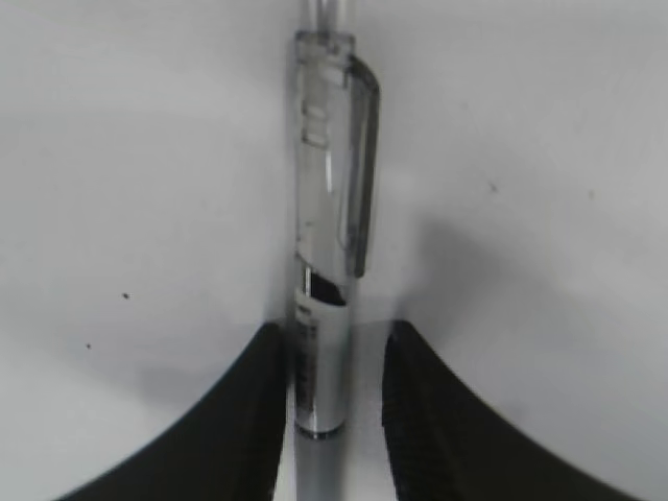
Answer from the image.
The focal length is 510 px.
Can you tell how far the spot at pixel <466, 255> is from the camera (centimetres)? Answer in a sentence.
Answer:
The estimated depth of the spot at pixel <466, 255> from the camera is 10.9cm.
Is the spot at pixel <370, 183> nearer to the camera than the spot at pixel <251, 434>, or the other way round? Answer in a sentence.
Answer:
Between the spot at pixel <251, 434> and the spot at pixel <370, 183>, the one closer to the camera is the spot at pixel <251, 434>.
I want to know how far the spot at pixel <388, 235> is from the camera. Answer in centimetres. Answer in a sentence.
Answer:
The spot at pixel <388, 235> appears at a camera distance of 10.8cm.
How far does the camera sit from the spot at pixel <563, 282> (centimetres)? Answer in a sentence.
Answer:
From where the picture was taken, the spot at pixel <563, 282> is about 11.1cm away.
20cm — is the spot at pixel <77, 124> closer than that to the camera? Answer yes or no.
Answer:
Yes
Estimate depth: the spot at pixel <292, 335>. Answer in centimetres. Answer in a sentence.
Answer:
The distance between the lens and the spot at pixel <292, 335> is 11.7cm.
what is distance between the spot at pixel <251, 434> and the spot at pixel <388, 235>
Answer in centimetres. Answer in a sentence.
Answer:
The estimated distance from the spot at pixel <388, 235> to the spot at pixel <251, 434> is 4.9cm.
